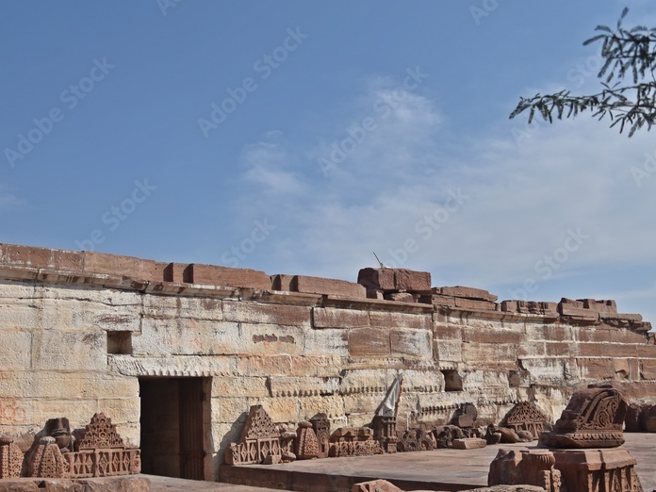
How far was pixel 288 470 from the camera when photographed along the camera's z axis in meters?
8.30

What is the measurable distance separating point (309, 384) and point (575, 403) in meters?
5.08

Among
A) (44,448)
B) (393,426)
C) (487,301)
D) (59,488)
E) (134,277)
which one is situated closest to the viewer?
(59,488)

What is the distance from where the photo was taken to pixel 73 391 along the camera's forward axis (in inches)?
323

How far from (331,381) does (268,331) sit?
1.32 metres

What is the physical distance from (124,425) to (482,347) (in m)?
6.92

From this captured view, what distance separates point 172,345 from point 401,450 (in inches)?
154

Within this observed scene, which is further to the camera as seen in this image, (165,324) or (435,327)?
(435,327)

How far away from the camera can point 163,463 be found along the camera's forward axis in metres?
10.1

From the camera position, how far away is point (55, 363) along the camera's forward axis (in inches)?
319

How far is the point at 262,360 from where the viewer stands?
10.0 metres

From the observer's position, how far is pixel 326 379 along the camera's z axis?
10.7 metres

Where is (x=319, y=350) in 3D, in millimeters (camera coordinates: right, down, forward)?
(-115, 1491, 10762)

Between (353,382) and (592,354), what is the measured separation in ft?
22.1

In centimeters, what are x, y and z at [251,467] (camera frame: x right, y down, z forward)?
(-92, 266, 894)

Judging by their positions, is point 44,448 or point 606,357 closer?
point 44,448

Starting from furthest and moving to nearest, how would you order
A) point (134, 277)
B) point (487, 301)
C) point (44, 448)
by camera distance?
point (487, 301) → point (134, 277) → point (44, 448)

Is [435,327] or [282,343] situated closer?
[282,343]

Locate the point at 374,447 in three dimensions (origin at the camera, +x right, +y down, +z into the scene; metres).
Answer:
(0.66, 2.85, 10.63)

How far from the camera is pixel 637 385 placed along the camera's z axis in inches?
637

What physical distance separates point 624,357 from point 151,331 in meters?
11.2

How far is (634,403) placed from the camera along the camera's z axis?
50.2ft

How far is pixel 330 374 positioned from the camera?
1080 cm
